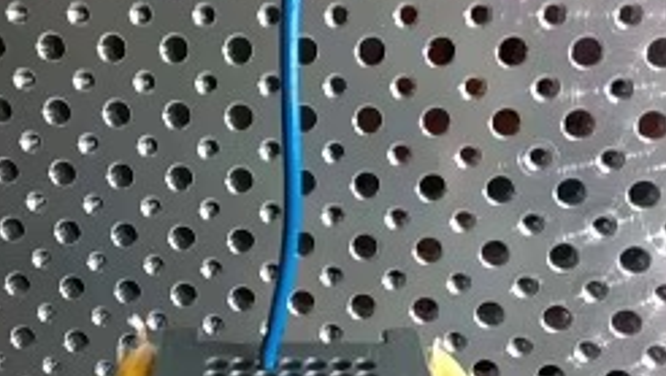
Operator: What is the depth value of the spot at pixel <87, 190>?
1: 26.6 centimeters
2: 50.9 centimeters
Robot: 1
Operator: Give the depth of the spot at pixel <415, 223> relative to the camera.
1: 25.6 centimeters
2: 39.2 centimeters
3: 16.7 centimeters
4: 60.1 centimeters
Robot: 1
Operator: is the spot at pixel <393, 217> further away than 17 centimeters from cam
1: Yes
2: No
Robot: 1
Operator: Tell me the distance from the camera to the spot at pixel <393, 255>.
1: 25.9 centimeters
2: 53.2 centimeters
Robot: 1
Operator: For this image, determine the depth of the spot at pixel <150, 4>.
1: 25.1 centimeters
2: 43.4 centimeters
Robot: 1
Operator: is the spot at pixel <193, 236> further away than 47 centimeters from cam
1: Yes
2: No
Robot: 2
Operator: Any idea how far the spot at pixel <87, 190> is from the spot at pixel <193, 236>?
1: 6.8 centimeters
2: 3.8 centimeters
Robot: 2
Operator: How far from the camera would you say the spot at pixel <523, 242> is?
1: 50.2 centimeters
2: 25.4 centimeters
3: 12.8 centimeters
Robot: 2
